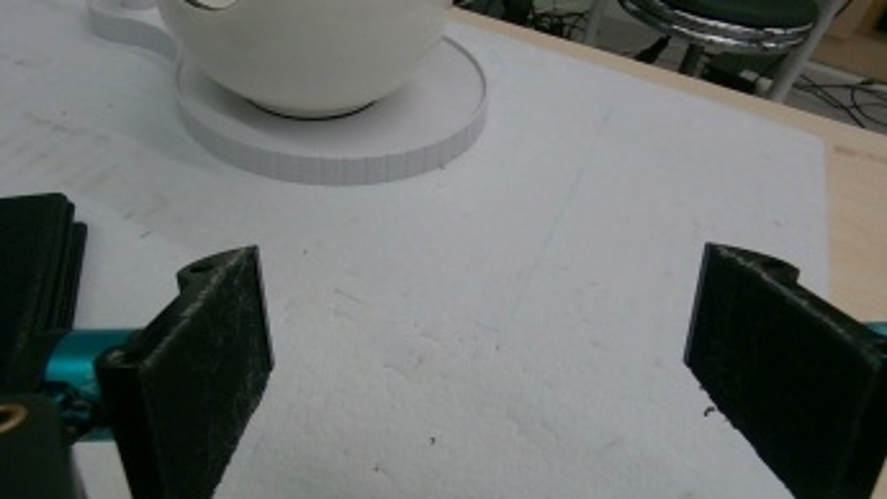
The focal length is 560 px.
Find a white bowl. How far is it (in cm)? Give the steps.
Position in the image: (312, 57)
Endpoints: (191, 59), (422, 59)
Size in the image = 422 - 191 = 231 px
Physical size ≈ 10.1 cm
Distance from the camera = focal length * physical size / size in the image = 560 * 10.1 / 231 = 24.5 cm
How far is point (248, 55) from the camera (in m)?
0.224
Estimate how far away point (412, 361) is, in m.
0.196
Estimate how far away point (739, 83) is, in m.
1.772
